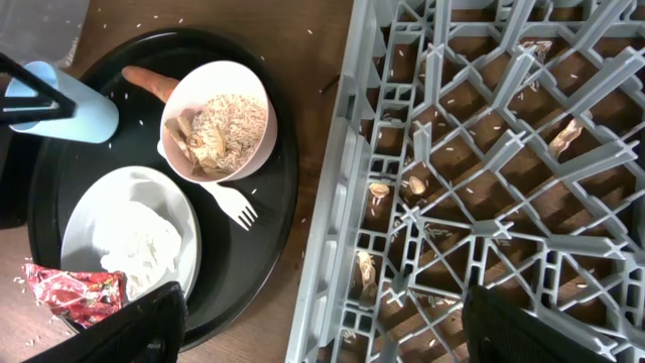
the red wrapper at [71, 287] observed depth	352 millimetres
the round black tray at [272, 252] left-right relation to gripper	Left
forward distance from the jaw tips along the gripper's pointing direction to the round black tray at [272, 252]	188 millimetres
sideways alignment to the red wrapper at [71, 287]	Left 271 millimetres
